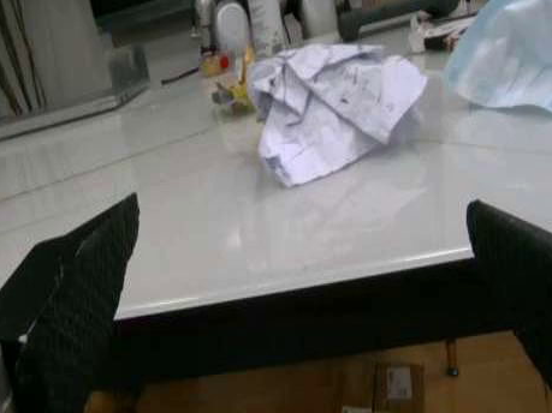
- further back: the point at (94, 48) or the point at (174, 130): the point at (94, 48)
- further back: the point at (439, 309) or the point at (439, 408): the point at (439, 408)
- further back: the point at (196, 205) or the point at (475, 183): the point at (196, 205)
- range the point at (196, 205) to the point at (94, 48): 251.9 cm
- the point at (417, 220) z-depth: 20.2 cm
